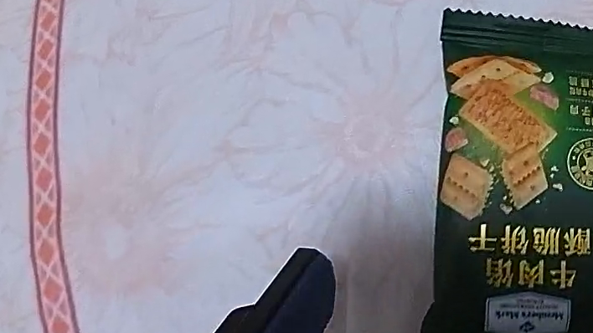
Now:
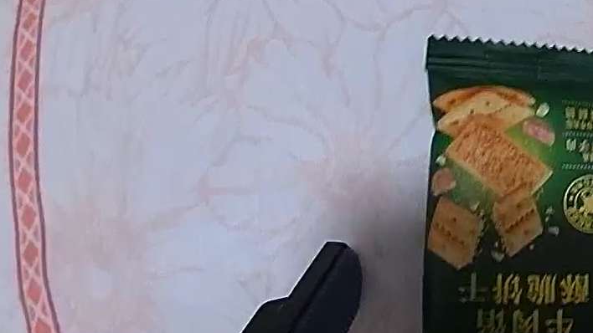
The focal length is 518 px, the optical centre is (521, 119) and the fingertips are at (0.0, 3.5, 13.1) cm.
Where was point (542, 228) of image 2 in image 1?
[547, 184]
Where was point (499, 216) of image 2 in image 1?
[507, 171]
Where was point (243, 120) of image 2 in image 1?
[266, 85]
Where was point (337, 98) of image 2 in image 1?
[357, 65]
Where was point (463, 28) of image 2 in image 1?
[475, 4]
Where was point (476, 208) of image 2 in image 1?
[487, 164]
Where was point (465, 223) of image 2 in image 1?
[476, 178]
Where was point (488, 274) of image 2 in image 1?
[497, 225]
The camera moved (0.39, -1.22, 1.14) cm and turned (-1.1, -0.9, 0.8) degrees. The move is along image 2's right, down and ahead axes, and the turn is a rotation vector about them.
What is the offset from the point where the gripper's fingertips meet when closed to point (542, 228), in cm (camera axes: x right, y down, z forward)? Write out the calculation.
In image 1: (547, 184)
Lens distortion: small
With the camera's turn undone = (547, 184) rotated by (1.1, 0.9, -0.8) degrees = (556, 174)
Parallax in y = 174 - 228 = -54 px
Pixels from centre = 174 - 119 = 55 px
Depth = (focal length * move down - pixels from centre * move ahead) / parallax = (518 * (-1.22) - 55 * 1.14) / (-54) = (-631.96 - 62.7) / (-54) = -694.66 / (-54) = 12.9 cm
Right of the camera = (x - centre x) * depth / focal length = (542 - 521) * 12.9 / 518 = 0.5 cm
Down from the camera = (y - centre y) * depth / focal length = (228 - 119) * 12.9 / 518 = 2.7 cm
From the fingertips = (right, down, depth) - fingertips = (0.5, 2.7, 12.9) - (0.0, 3.5, 13.1) = (0.5, -0.8, -0.2) cm
Between the fingers? yes
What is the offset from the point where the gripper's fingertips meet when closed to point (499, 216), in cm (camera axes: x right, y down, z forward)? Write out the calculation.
In image 1: (507, 171)
Lens distortion: small
With the camera's turn undone = (507, 171) rotated by (1.1, 0.9, -0.8) degrees = (516, 161)
Parallax in y = 161 - 216 = -55 px
Pixels from centre = 161 - 119 = 42 px
Depth = (focal length * move down - pixels from centre * move ahead) / parallax = (518 * (-1.22) - 42 * 1.14) / (-55) = (-631.96 - 47.88) / (-55) = -679.84 / (-55) = 12.4 cm
Right of the camera = (x - centre x) * depth / focal length = (499 - 521) * 12.4 / 518 = -0.5 cm
Down from the camera = (y - centre y) * depth / focal length = (216 - 119) * 12.4 / 518 = 2.3 cm
From the fingertips = (right, down, depth) - fingertips = (-0.5, 2.3, 12.4) - (0.0, 3.5, 13.1) = (-0.5, -1.2, -0.7) cm
Between the fingers? maybe
